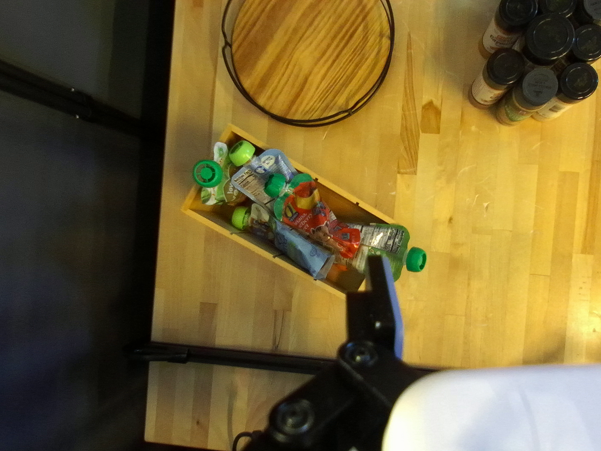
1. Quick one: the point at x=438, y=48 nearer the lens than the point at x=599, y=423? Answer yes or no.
No.
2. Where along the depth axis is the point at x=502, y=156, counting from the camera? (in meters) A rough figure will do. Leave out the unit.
0.61
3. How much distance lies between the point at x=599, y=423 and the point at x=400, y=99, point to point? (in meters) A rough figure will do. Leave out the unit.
0.62
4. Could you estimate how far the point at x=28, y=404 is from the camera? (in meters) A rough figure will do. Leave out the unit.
0.65
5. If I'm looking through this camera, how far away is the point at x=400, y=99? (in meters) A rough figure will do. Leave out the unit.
0.64
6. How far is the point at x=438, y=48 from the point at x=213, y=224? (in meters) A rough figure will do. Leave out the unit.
0.41
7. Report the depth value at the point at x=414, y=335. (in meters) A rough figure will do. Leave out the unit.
0.63
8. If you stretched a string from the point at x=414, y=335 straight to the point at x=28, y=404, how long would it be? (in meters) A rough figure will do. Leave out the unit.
0.56
